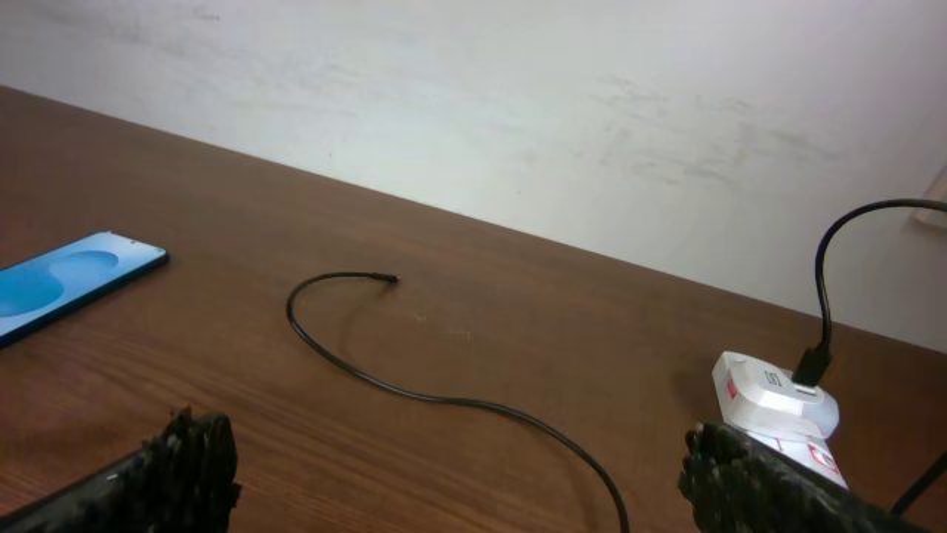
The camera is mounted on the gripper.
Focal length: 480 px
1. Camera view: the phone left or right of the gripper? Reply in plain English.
Left, judging by the image.
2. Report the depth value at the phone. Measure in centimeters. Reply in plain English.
About 38.0 centimeters from the camera.
